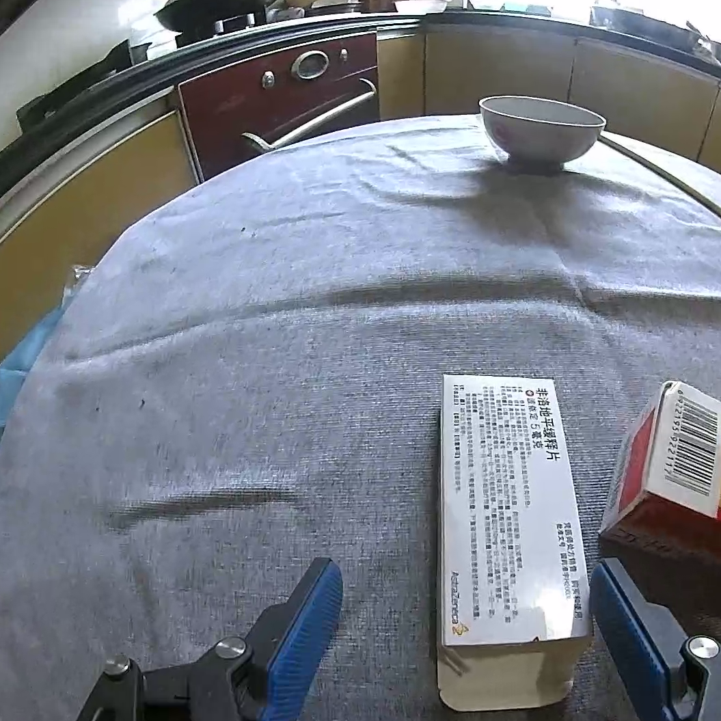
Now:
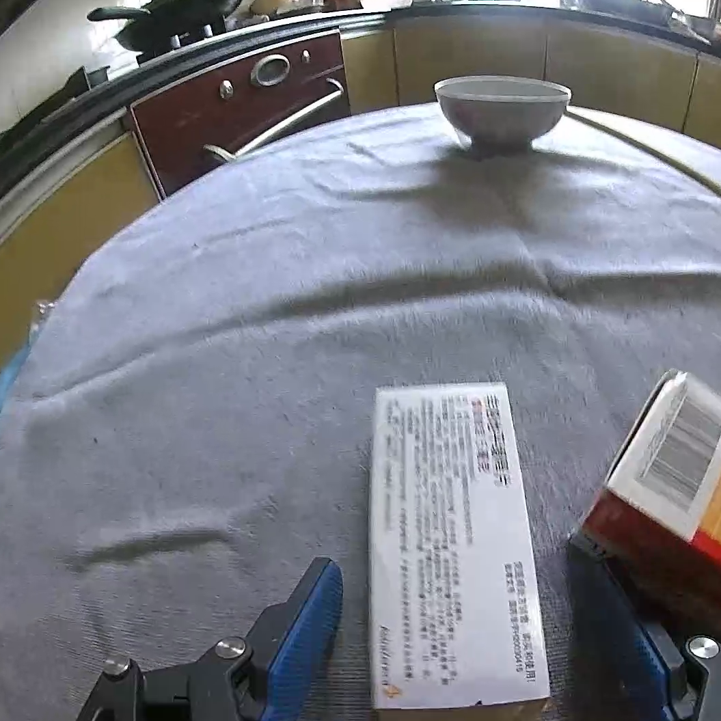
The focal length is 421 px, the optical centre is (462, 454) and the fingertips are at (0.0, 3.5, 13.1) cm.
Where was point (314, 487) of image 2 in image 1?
[379, 456]
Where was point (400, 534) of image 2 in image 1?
[468, 494]
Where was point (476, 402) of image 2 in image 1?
[529, 392]
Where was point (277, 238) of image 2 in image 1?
[329, 230]
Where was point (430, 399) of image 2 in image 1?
[491, 386]
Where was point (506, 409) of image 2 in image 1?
[554, 400]
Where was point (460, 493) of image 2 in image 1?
[519, 464]
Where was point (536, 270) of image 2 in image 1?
[571, 284]
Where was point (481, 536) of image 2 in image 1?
[537, 500]
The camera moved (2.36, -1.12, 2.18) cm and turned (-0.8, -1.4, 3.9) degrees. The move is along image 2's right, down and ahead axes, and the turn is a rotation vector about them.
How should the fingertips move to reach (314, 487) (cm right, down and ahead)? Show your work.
Match in image 1: (379, 456)
Lens distortion: small
With the camera's turn undone = (379, 456) rotated by (0.8, 1.4, -3.9) degrees = (390, 455)
Shift in x = 390 − 314 = 76 px
Pixels from centre = 390 − 462 = -72 px
Depth = (focal length × move right − pixels from centre × move ahead) ÷ shift = (421 × 2.36 − (-72) × 2.18) ÷ 76 = (993.56 − (-156.96)) ÷ 76 = 1150.52 ÷ 76 = 15.1 cm
Right of the camera ≈ -5.6 cm
Down from the camera ≈ 1.2 cm
Offset = (right, down, depth) − fingertips = (-5.6, 1.2, 15.1) − (0.0, 3.5, 13.1) = (-5.6, -2.3, 2.0) cm
Would the fingertips close on that exact spot? no
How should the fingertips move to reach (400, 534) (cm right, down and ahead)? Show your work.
Match in image 1: (468, 494)
Lens distortion: small
With the camera's turn undone = (468, 494) rotated by (0.8, 1.4, -3.9) degrees = (481, 487)
Shift in x = 481 − 400 = 81 px
Pixels from centre = 481 − 462 = 19 px
Depth = (focal length × move right − pixels from centre × move ahead) ÷ shift = (421 × 2.36 − 19 × 2.18) ÷ 81 = (993.56 − 41.42) ÷ 81 = 952.14 ÷ 81 = 11.8 cm
Right of the camera = (x − centre x) × depth ÷ focal length = (400 − 462) × 11.8 ÷ 421 = -1.7 cm
Down from the camera = (y − centre y) × depth ÷ focal length = (534 − 454) × 11.8 ÷ 421 = 2.2 cm
Offset = (right, down, depth) − fingertips = (-1.7, 2.2, 11.8) − (0.0, 3.5, 13.1) = (-1.7, -1.3, -1.3) cm
Would the fingertips close on that exact spot? maybe
